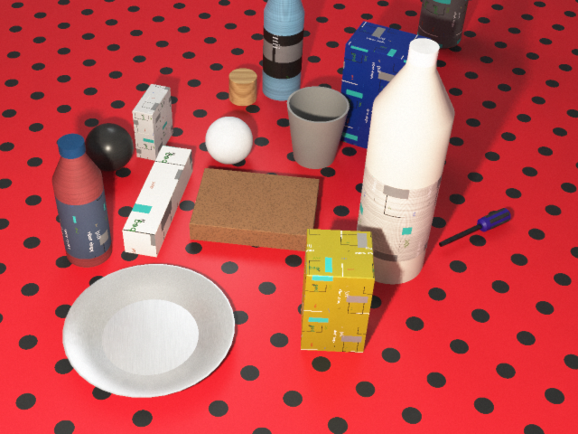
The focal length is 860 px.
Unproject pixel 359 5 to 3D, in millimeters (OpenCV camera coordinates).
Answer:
(128, -380, 1554)

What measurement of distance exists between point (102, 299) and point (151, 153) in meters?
0.28

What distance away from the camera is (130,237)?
3.482ft

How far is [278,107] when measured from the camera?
1.32 metres

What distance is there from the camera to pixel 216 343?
965 mm

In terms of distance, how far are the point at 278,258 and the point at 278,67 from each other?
345mm

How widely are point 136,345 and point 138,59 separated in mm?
597

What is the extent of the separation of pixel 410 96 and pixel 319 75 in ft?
1.67

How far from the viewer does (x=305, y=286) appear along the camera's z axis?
2.975 ft

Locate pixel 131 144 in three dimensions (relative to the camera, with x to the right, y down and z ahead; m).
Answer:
(-0.216, -0.100, 1.174)

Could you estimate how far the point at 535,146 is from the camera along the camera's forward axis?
4.178 ft

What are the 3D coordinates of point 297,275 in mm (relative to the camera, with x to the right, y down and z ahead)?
(11, 72, 1066)

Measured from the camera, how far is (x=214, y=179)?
1147mm

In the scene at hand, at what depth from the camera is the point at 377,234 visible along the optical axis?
1013mm

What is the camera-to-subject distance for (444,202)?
117.4 centimetres

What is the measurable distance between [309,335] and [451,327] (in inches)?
6.90

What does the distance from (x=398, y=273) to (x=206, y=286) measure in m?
0.23

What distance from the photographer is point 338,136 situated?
1186mm
